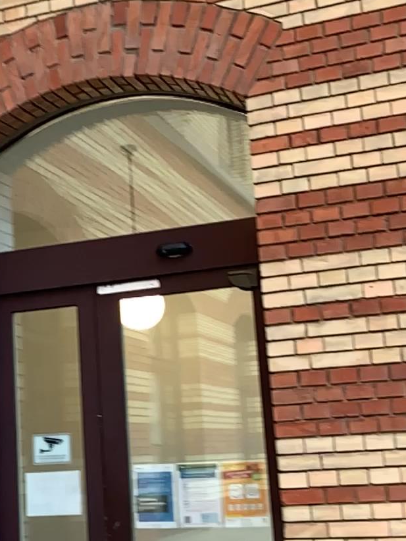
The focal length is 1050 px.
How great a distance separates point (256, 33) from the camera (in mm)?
4878

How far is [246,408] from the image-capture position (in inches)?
197

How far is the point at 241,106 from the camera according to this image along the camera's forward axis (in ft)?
16.0

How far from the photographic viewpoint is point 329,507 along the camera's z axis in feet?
14.7

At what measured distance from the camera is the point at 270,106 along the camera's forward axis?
189 inches

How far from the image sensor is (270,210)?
475 cm

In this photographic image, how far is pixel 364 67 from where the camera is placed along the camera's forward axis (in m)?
4.71

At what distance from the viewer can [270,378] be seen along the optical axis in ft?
15.2

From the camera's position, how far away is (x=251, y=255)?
4788 millimetres
